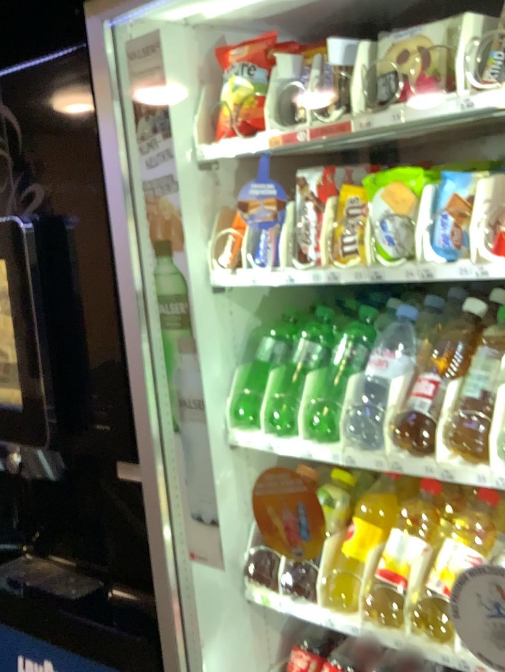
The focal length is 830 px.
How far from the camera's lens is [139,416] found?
52.9 inches

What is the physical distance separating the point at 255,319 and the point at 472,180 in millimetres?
501

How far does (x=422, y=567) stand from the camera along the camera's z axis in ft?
4.13

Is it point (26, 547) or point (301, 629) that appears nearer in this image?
point (301, 629)

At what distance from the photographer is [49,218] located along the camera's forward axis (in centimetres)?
143

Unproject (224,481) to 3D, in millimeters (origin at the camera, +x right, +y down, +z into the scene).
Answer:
(-48, 247, 1437)

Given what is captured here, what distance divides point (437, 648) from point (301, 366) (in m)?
0.46

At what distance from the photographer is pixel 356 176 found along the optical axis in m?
1.34

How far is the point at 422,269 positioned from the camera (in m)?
1.13

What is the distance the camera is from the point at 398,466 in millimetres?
1218

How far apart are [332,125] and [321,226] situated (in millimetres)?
150

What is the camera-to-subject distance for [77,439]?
4.87ft

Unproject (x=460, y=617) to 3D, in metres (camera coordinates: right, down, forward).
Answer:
(0.25, 0.33, 1.03)

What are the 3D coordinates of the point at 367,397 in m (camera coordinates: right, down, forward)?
(0.18, 0.09, 1.29)

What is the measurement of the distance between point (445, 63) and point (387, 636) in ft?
2.72

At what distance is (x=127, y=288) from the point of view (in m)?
1.28

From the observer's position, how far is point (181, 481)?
1.31 meters

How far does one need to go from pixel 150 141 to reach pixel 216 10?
0.70 feet

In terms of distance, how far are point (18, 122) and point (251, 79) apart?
44cm
